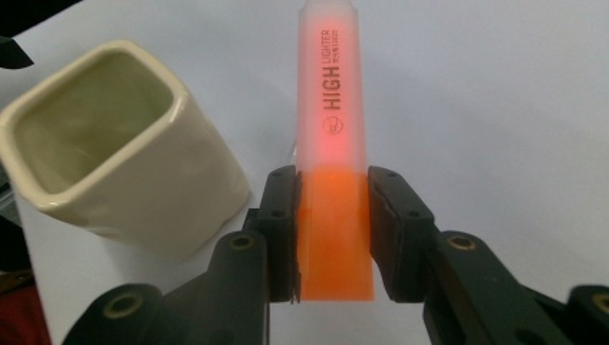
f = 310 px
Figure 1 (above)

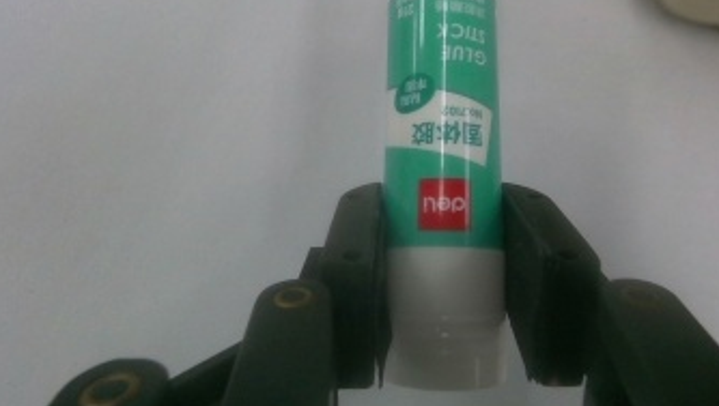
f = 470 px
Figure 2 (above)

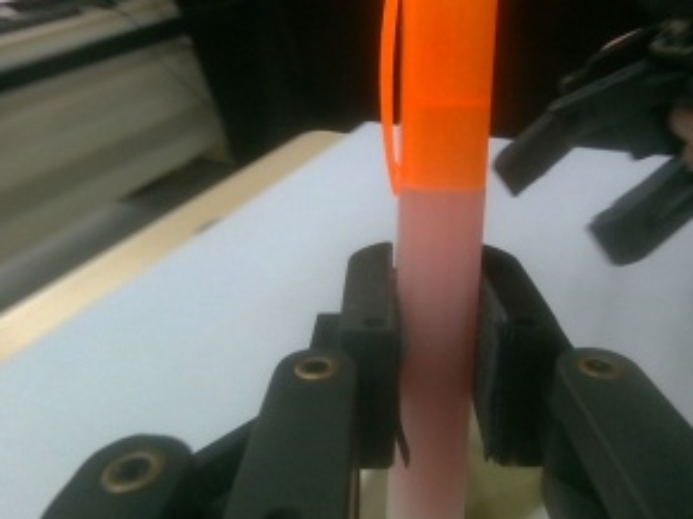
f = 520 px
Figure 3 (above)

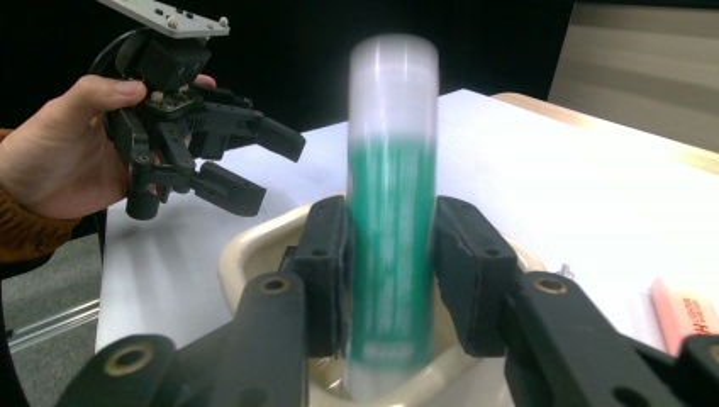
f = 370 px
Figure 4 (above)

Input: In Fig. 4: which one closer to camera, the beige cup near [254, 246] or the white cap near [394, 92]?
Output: The white cap
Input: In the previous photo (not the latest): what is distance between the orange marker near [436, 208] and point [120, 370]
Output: 33 centimetres
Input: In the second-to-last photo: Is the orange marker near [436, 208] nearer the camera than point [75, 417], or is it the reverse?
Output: The orange marker near [436, 208]
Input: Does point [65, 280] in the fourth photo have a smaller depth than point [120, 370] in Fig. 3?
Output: No
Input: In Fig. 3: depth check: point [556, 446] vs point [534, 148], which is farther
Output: Point [534, 148]
